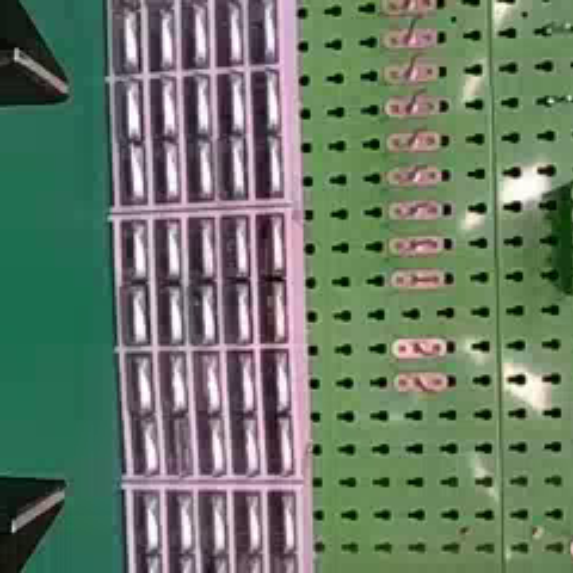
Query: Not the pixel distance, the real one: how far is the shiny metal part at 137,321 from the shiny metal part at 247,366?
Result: about 14.5 cm
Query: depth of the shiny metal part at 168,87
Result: about 62.2 cm
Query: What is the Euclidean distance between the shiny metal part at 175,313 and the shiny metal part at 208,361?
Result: about 7.0 cm
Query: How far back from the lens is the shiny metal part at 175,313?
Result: about 62.3 cm
